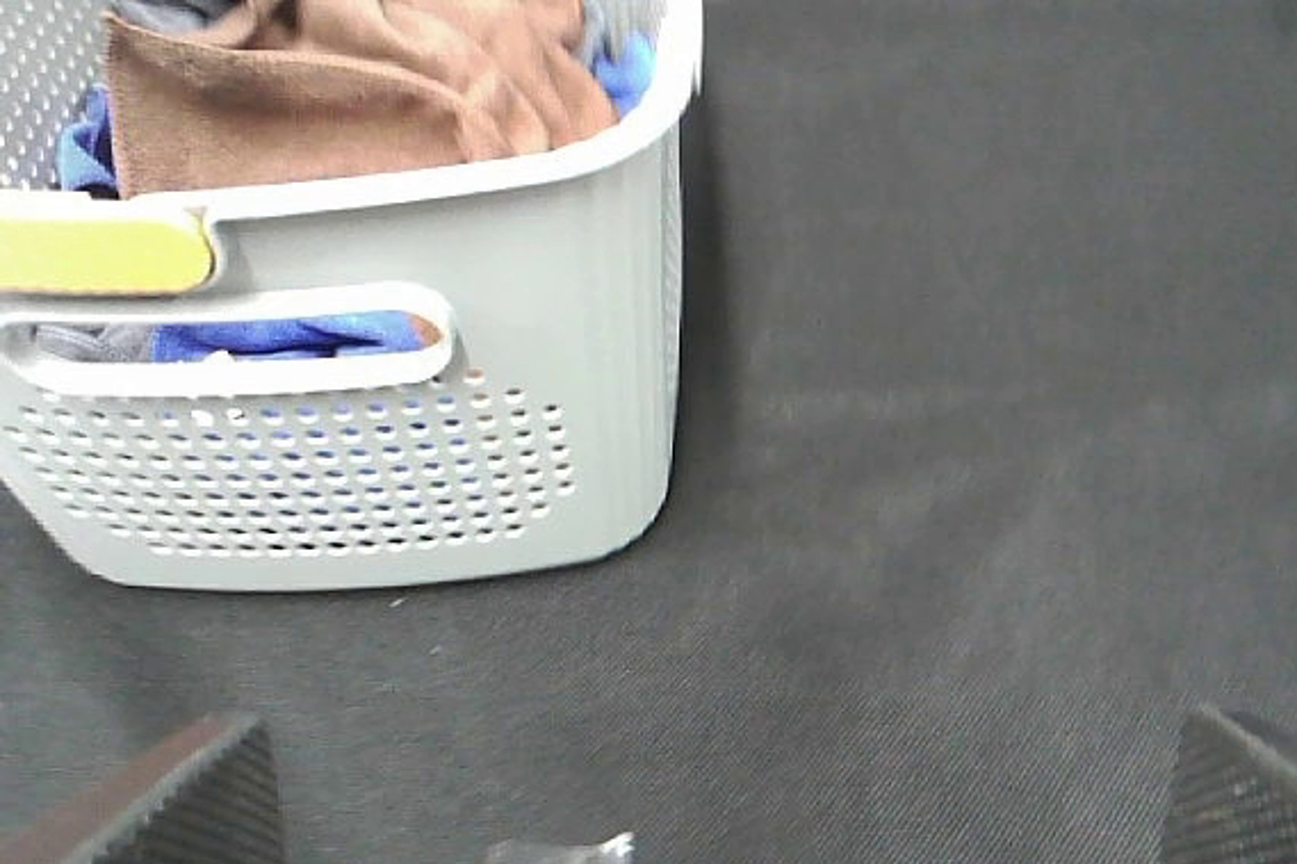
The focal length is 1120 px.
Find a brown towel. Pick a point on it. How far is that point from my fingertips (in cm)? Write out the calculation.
Where the fingertips would meet: pixel (724, 793), depth: about 12.1 cm
Brown towel: pixel (345, 78), depth: about 42.1 cm
Forward = object depth - fingertip depth = 42.1 - 12.1 = 30.0 cm
Right of the fingertips: about -14.1 cm
Down from the fingertips: about -18.7 cm
Straight-line distance = sqrt(forward^2 + right^2 + down^2) = sqrt(30.0^2 + (-14.1)^2 + (-18.7)^2) = 38.1 cm
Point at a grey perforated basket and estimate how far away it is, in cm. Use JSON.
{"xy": [368, 445], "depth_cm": 35.2}
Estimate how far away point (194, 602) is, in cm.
42.4
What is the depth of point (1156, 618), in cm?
41.8
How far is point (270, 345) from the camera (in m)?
0.410
